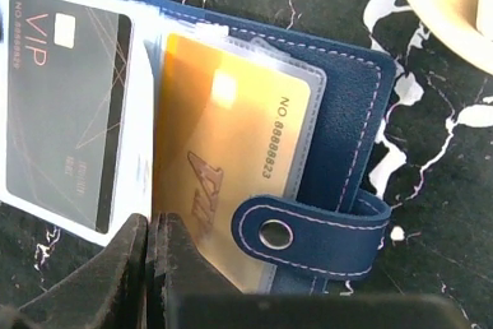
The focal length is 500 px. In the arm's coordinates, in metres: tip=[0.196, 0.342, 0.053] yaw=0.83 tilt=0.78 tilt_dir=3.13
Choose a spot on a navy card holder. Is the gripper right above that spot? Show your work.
Navy card holder: at (320, 237)
Spot straight below the gripper: (187, 199)
Error right in the image ≈ 0.045 m
Error up in the image ≈ 0.001 m
Image right, in the arm's axes = (cos(yaw), sin(yaw)) = (cos(0.83), sin(0.83)) = (0.675, 0.738)
Image up, in the arm's axes = (-sin(yaw), cos(yaw)) = (-0.738, 0.675)
Move = error right × image right + error up × image up = 0.045 × (0.675, 0.738) + 0.001 × (-0.738, 0.675) = (0.030, 0.034) m
New position = tip + move = (0.196, 0.342) + (0.030, 0.034) = (0.226, 0.376) m
Length of the move = √(0.030² + 0.034²) = 0.045 m
Lined up (within 0.02 m)? 0.045 ≥ 0.02, so no
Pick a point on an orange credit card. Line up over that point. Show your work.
Orange credit card: at (235, 112)
Spot straight below the gripper: (187, 199)
Error right in the image ≈ 0.015 m
Error up in the image ≈ 0.031 m
Image right, in the arm's axes = (cos(yaw), sin(yaw)) = (cos(0.83), sin(0.83)) = (0.675, 0.738)
Image up, in the arm's axes = (-sin(yaw), cos(yaw)) = (-0.738, 0.675)
Move = error right × image right + error up × image up = 0.015 × (0.675, 0.738) + 0.031 × (-0.738, 0.675) = (-0.013, 0.032) m
New position = tip + move = (0.196, 0.342) + (-0.013, 0.032) = (0.183, 0.374) m
Length of the move = √((-0.013)² + 0.032²) = 0.035 m
Lined up already (within 0.02 m)? 0.035 ≥ 0.02, so no
